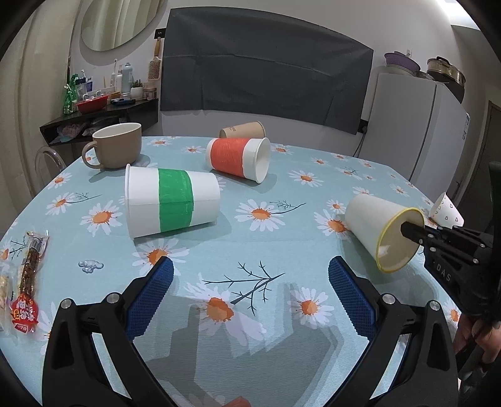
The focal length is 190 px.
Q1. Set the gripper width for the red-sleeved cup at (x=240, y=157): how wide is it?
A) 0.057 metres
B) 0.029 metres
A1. A)

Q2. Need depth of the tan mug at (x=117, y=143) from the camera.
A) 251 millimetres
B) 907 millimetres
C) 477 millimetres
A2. A)

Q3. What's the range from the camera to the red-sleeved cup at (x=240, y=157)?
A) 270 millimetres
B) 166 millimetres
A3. A)

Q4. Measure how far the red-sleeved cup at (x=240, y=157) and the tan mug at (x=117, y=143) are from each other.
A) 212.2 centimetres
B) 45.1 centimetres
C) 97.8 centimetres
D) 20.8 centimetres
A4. D)

